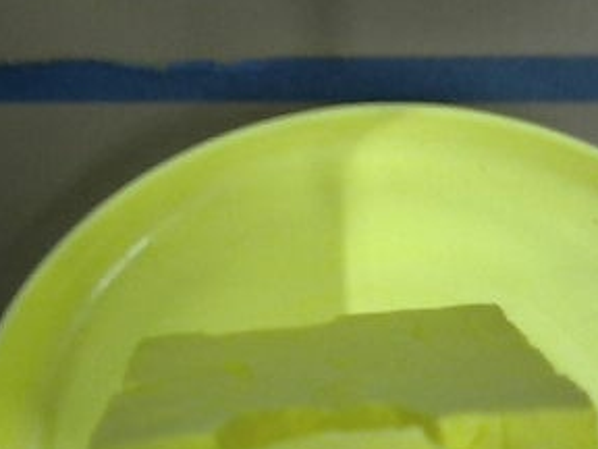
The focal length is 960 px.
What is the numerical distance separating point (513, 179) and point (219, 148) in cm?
6.3

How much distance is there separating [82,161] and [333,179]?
57 mm

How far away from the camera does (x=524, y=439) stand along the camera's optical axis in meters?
0.112

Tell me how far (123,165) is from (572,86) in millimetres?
100

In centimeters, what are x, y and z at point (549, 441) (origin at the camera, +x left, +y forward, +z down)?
(-2.9, 11.2, 2.5)

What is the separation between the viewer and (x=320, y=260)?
0.698 feet

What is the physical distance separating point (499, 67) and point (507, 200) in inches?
1.14

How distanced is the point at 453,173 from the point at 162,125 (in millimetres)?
65

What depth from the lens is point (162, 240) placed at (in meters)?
0.213

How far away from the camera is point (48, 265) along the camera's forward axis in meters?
0.204

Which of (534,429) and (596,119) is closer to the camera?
(534,429)

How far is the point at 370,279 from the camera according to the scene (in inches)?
8.35

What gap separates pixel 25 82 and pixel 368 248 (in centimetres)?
8.5

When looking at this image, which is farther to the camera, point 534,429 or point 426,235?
point 426,235

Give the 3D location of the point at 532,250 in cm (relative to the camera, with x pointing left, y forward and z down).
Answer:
(-5.1, 21.2, 0.6)

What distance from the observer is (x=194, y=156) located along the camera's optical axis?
20.3cm

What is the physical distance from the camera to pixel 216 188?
0.210 m

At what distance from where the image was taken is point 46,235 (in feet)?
0.717

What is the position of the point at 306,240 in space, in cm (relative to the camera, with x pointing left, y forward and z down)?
(-0.2, 21.3, 0.3)

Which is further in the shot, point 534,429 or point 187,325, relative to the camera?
point 187,325

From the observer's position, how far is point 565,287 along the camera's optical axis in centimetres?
21.2
